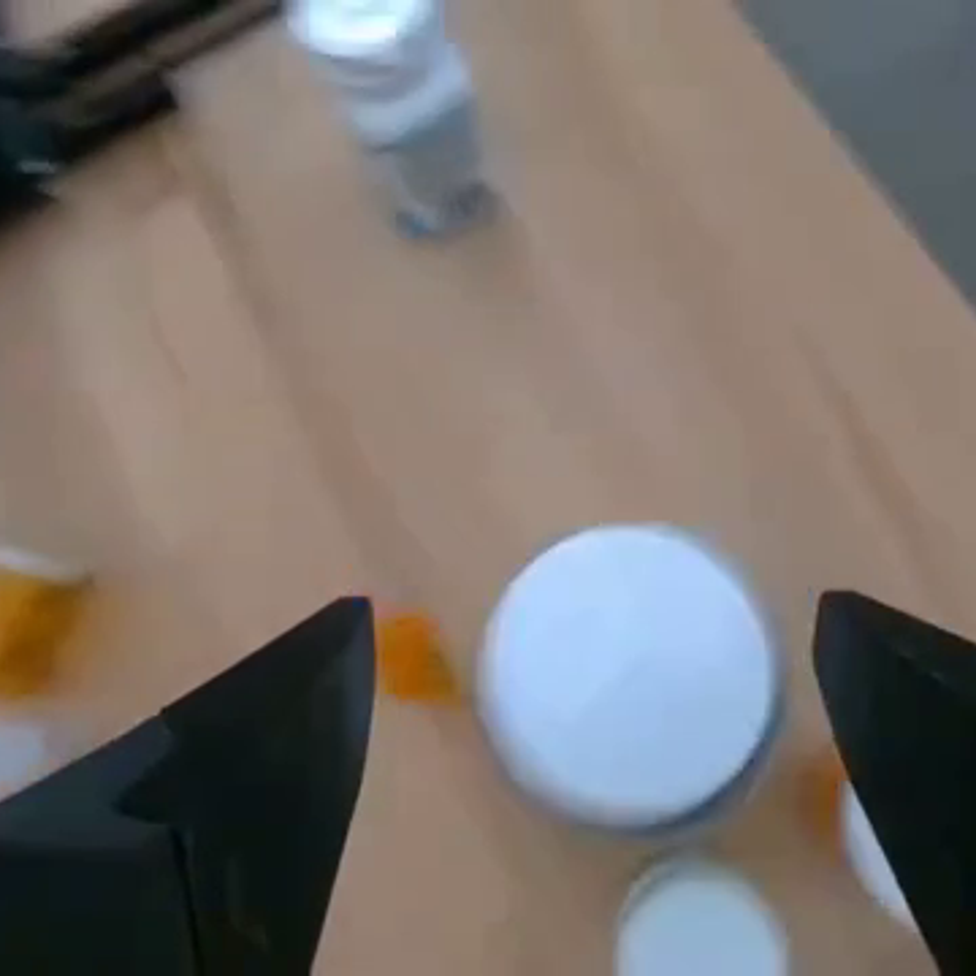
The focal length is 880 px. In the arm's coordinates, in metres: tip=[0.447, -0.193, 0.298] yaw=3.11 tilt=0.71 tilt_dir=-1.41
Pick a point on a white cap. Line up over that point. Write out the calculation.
White cap: pixel (627, 673)
Going straight down, the gripper lands at: (640, 704)
Offset right in the picture: about -0.002 m
Offset up in the picture: about 0.007 m
Picture right, in the arm's axes = (cos(yaw), sin(yaw)) = (cos(3.11), sin(3.11)) = (-1.000, 0.032)
Picture up, in the arm's axes = (-sin(yaw), cos(yaw)) = (-0.032, -1.000)
Move = offset right * picture right + offset up * picture up = -0.002 * (-1.000, 0.032) + 0.007 * (-0.032, -1.000) = (0.002, -0.007) m
New position = tip + move = (0.447, -0.193) + (0.002, -0.007) = (0.449, -0.200) m
Distance to move = sqrt(0.002^2 + (-0.007)^2) = 0.007 m
Lined up before moving (within 0.02 m)? 0.007 < 0.02, so yes
